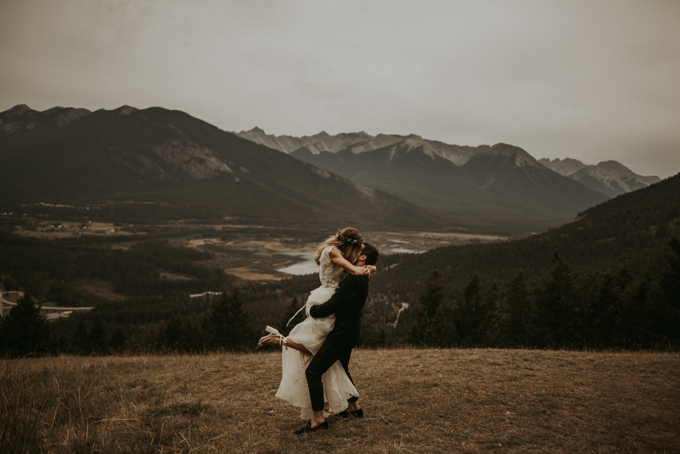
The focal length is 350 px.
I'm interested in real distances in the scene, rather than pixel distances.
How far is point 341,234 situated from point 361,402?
3.59 meters

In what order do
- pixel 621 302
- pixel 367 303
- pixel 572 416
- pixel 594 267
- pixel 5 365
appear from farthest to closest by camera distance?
pixel 594 267
pixel 367 303
pixel 621 302
pixel 5 365
pixel 572 416

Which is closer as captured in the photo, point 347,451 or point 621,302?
point 347,451

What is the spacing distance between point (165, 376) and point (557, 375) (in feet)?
32.0

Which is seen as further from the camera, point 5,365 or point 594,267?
point 594,267

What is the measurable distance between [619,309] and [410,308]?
142 ft

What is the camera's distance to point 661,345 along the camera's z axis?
16.2 metres

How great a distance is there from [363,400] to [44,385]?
667 centimetres

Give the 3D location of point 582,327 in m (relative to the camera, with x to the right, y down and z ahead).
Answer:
(18.96, 7.83, 27.02)

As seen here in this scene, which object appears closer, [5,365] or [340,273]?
[340,273]

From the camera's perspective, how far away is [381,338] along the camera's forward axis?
3538cm

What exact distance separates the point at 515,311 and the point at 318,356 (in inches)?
1179

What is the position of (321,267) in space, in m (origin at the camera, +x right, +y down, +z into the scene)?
(-0.30, 0.66, 5.60)

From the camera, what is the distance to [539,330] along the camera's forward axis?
1113 inches

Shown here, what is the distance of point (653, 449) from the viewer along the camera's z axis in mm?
4793

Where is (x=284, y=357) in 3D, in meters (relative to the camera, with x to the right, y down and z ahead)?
(-0.91, 2.15, 5.69)

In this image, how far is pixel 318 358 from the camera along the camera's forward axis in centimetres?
543

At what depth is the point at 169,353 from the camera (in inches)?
593

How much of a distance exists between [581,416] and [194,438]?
6.31 m

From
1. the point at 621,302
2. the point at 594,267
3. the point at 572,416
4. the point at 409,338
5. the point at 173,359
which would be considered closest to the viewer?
the point at 572,416

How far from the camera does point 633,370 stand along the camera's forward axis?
27.6 feet

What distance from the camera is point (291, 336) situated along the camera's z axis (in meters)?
5.61

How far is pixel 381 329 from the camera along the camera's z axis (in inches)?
1548
